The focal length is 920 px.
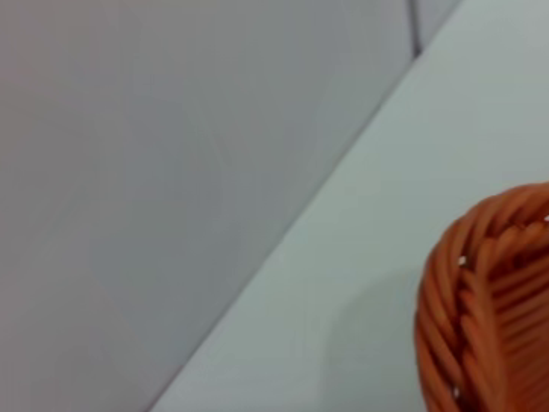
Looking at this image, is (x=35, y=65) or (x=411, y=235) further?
(x=411, y=235)

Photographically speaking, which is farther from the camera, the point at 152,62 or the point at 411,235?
the point at 411,235

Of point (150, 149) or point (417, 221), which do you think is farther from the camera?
point (417, 221)

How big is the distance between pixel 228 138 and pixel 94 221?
0.061 metres

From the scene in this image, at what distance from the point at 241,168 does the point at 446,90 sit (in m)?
0.117

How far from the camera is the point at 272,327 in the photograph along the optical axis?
35.1 cm

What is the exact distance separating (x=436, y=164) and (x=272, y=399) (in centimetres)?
11.8

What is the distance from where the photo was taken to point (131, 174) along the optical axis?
0.271 m

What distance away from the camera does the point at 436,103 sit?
393 millimetres

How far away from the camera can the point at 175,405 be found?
0.342m

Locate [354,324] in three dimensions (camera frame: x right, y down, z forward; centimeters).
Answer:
(3.0, 4.5, 34.6)

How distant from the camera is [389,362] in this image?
1.102 ft

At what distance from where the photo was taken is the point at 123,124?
0.847ft

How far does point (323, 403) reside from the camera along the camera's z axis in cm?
33.2

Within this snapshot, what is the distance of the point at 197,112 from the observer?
28.6 centimetres

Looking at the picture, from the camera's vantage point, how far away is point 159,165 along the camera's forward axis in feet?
0.923

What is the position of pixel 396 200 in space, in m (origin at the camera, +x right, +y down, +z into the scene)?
(0.049, -0.002, 0.373)

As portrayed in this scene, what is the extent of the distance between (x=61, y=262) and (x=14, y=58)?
0.069 m

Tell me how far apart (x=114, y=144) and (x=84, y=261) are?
3.7cm

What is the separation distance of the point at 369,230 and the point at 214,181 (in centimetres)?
8.2

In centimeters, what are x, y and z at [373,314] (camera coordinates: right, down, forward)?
(3.8, 4.1, 34.7)
